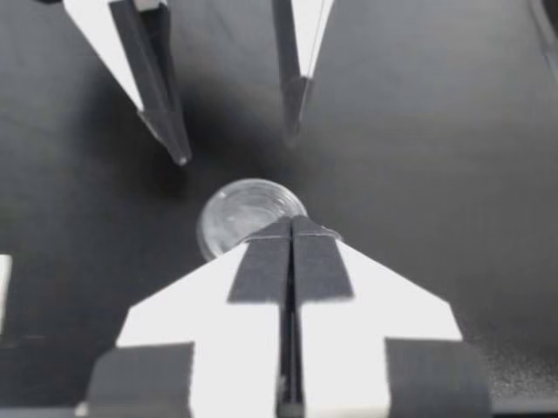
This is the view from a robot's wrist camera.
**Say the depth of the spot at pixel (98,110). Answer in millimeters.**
The spot at pixel (98,110) sits about 271 mm away.

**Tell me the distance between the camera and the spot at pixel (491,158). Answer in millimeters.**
302 mm from the camera.

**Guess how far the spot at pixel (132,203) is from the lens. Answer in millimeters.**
I'd say 252 mm.

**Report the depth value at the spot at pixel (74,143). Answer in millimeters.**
The depth is 261 mm.

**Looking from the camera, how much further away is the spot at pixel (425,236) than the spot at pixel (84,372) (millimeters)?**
It's 56 mm deeper.

